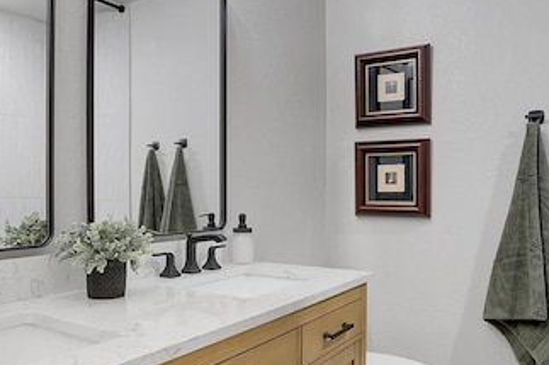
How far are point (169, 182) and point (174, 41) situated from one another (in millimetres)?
509

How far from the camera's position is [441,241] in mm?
2580

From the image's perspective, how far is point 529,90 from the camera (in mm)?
2410

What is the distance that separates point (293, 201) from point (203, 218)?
2.23 feet

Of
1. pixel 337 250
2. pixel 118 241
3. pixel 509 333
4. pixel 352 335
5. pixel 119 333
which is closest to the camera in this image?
pixel 119 333

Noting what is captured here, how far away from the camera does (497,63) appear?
8.14ft

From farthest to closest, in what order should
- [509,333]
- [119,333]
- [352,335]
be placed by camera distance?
1. [509,333]
2. [352,335]
3. [119,333]

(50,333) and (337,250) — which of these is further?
(337,250)

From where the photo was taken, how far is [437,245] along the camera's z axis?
8.48ft

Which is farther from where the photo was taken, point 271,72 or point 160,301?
point 271,72

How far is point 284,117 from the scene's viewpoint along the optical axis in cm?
254

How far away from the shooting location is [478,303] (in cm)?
248

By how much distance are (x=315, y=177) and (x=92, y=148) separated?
57.0 inches

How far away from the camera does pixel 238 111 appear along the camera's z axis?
7.31 feet

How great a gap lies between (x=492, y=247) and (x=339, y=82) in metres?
1.13

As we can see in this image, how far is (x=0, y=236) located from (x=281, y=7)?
172 cm

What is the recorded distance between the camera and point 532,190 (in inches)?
89.6

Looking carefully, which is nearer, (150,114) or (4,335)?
(4,335)

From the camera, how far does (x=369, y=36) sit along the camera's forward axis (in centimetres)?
279

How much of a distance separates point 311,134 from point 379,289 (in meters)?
0.86

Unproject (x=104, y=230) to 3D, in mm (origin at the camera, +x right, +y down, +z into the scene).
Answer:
(-446, 125, 1364)

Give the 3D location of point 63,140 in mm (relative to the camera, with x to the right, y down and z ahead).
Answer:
(-601, -120, 1486)

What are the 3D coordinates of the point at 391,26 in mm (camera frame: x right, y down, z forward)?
(580, -778, 2729)
